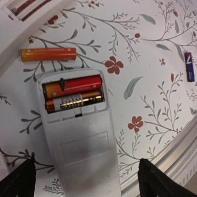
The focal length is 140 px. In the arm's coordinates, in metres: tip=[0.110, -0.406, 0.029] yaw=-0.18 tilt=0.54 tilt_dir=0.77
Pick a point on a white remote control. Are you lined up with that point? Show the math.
White remote control: pixel (79, 148)
Going straight down, the gripper lands at: (83, 162)
Offset right in the picture ≈ -0.002 m
Offset up in the picture ≈ 0.013 m
Picture right, in the arm's axes = (cos(yaw), sin(yaw)) = (cos(-0.18), sin(-0.18)) = (0.984, -0.179)
Picture up, in the arm's axes = (-sin(yaw), cos(yaw)) = (0.179, 0.984)
Move = offset right × picture right + offset up × picture up = -0.002 × (0.984, -0.179) + 0.013 × (0.179, 0.984) = (0.000, 0.013) m
Goal = tip + move = (0.110, -0.406) + (0.000, 0.013) = (0.110, -0.393) m
Distance to move = √(0.000² + 0.013²) = 0.013 m
Lined up (within 0.02 m)? 0.013 < 0.02, so yes
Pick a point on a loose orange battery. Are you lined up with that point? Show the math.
Loose orange battery: pixel (49, 54)
Going straight down, the gripper lands at: (83, 162)
Offset right in the picture ≈ -0.024 m
Offset up in the picture ≈ 0.084 m
Picture right, in the arm's axes = (cos(yaw), sin(yaw)) = (cos(-0.18), sin(-0.18)) = (0.984, -0.179)
Picture up, in the arm's axes = (-sin(yaw), cos(yaw)) = (0.179, 0.984)
Move = offset right × picture right + offset up × picture up = -0.024 × (0.984, -0.179) + 0.084 × (0.179, 0.984) = (-0.009, 0.087) m
Goal = tip + move = (0.110, -0.406) + (-0.009, 0.087) = (0.101, -0.319) m
Distance to move = √((-0.009)² + 0.087²) = 0.087 m
Lined up (within 0.02 m)? 0.087 ≥ 0.02, so no
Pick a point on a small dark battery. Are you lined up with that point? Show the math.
Small dark battery: pixel (189, 65)
Going straight down, the gripper lands at: (83, 162)
Offset right in the picture ≈ 0.159 m
Offset up in the picture ≈ 0.094 m
Picture right, in the arm's axes = (cos(yaw), sin(yaw)) = (cos(-0.18), sin(-0.18)) = (0.984, -0.179)
Picture up, in the arm's axes = (-sin(yaw), cos(yaw)) = (0.179, 0.984)
Move = offset right × picture right + offset up × picture up = 0.159 × (0.984, -0.179) + 0.094 × (0.179, 0.984) = (0.173, 0.064) m
Goal = tip + move = (0.110, -0.406) + (0.173, 0.064) = (0.283, -0.342) m
Distance to move = √(0.173² + 0.064²) = 0.184 m
Lined up (within 0.02 m)? 0.184 ≥ 0.02, so no
